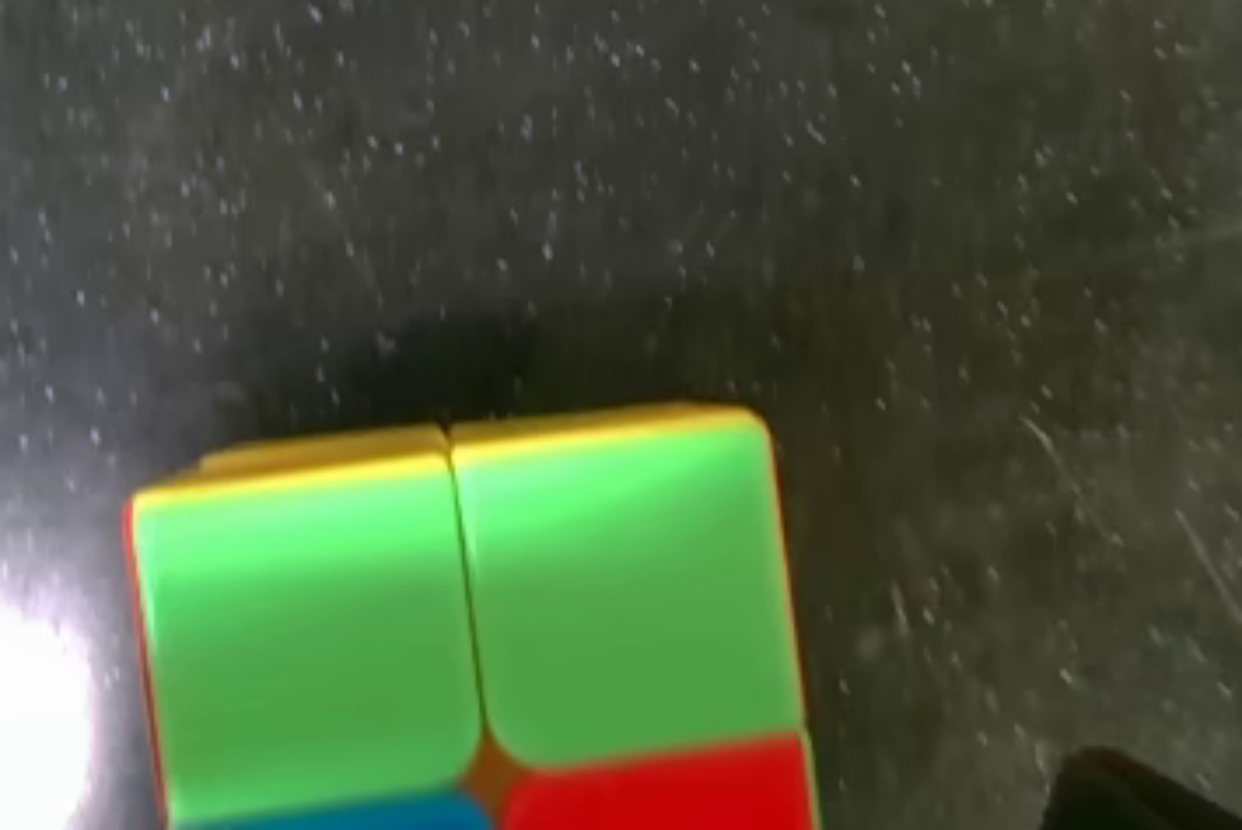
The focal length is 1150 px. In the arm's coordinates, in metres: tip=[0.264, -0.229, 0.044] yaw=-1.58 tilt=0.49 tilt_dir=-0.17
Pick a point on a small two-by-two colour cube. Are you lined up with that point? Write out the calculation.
Small two-by-two colour cube: at (477, 712)
Going straight down, the gripper lands at: (504, 742)
Offset right in the picture ≈ -0.003 m
Offset up in the picture ≈ 0.002 m
Picture right, in the arm's axes = (cos(yaw), sin(yaw)) = (cos(-1.58), sin(-1.58)) = (-0.009, -1.000)
Picture up, in the arm's axes = (-sin(yaw), cos(yaw)) = (1.000, -0.009)
Move = offset right · picture right + offset up · picture up = -0.003 · (-0.009, -1.000) + 0.002 · (1.000, -0.009) = (0.002, 0.003) m
New position = tip + move = (0.264, -0.229) + (0.002, 0.003) = (0.266, -0.226) m
Distance to move = √(0.002² + 0.003²) = 0.004 m
Lined up (within 0.02 m)? 0.004 < 0.02, so yes
